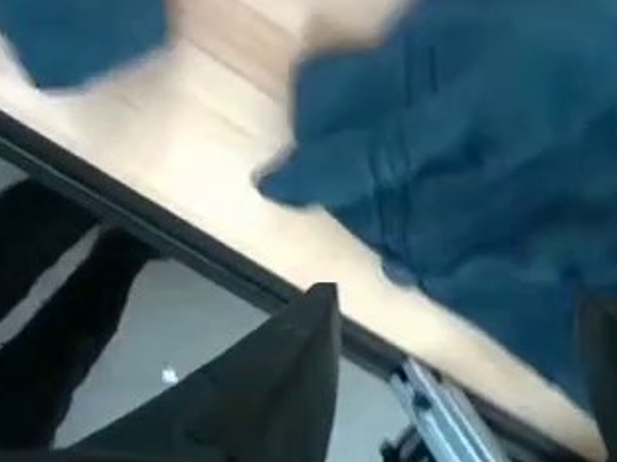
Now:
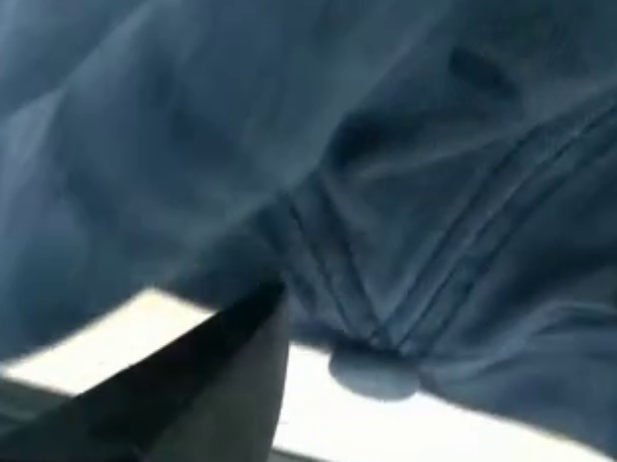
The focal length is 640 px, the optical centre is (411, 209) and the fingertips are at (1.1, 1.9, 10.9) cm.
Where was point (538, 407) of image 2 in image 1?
[472, 309]
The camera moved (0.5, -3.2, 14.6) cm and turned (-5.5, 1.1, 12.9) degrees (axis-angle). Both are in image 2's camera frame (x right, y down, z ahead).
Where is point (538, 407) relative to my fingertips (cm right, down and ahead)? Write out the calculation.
In image 1: (472, 309)
Lens distortion: small
Without the rotation = (472, 309) rotated by (5.5, -1.1, -12.9) degrees = (473, 233)
Disparity in y = 233 − 407 = -174 px
Pixels from centre = 233 − 209 = 24 px
Depth = (focal length × move down − pixels from centre × move ahead) / disparity = (640 × (-3.2) − 24 × 14.6) / (-174) = (-2048 − 350.4) / (-174) = -2398.4 / (-174) = 13.8 cm
Right of the camera = (x − centre x) × depth / focal length = (538 − 411) × 13.8 / 640 = 2.7 cm
Down from the camera = (y − centre y) × depth / focal length = (407 − 209) × 13.8 / 640 = 4.3 cm
Offset = (right, down, depth) − fingertips = (2.7, 4.3, 13.8) − (1.1, 1.9, 10.9) = (1.6, 2.4, 2.9) cm
Is that point where the fingertips would close? no
